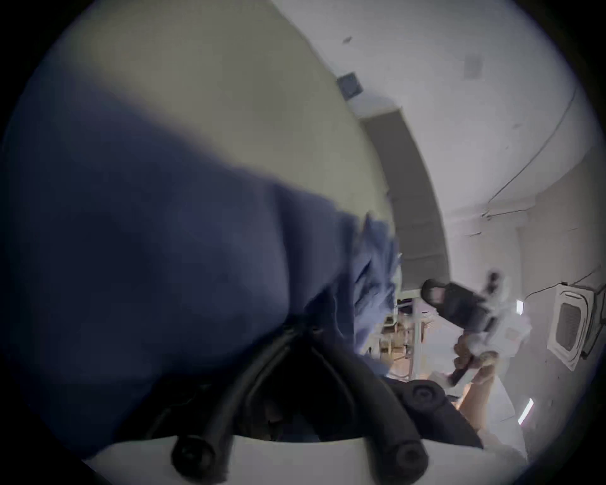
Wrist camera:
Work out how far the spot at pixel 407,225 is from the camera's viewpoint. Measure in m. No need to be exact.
0.81 m.
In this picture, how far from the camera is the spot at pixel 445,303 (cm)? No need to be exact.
17 cm.
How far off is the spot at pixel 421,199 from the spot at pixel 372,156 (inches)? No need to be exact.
13 in.
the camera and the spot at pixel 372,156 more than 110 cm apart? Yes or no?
No.
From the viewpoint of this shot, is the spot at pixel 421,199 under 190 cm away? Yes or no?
Yes.
